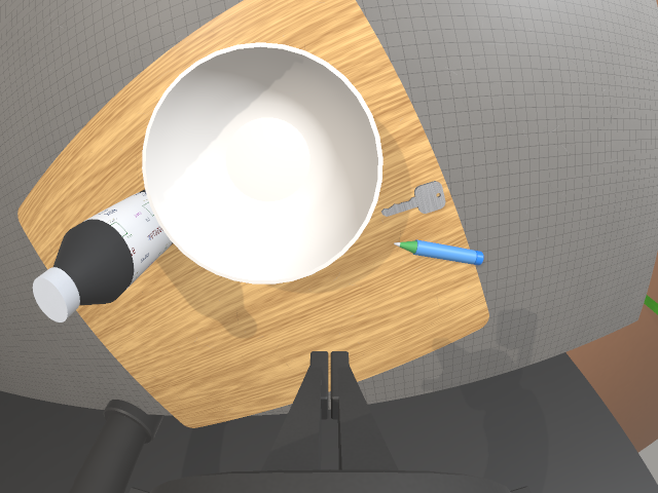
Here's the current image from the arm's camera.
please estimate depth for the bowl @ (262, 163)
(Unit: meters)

0.247 metres

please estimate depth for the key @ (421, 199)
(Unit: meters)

0.259 metres

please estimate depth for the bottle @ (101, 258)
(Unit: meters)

0.163 metres

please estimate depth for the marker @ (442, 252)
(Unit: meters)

0.267 metres

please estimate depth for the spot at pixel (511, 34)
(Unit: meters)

0.203 metres

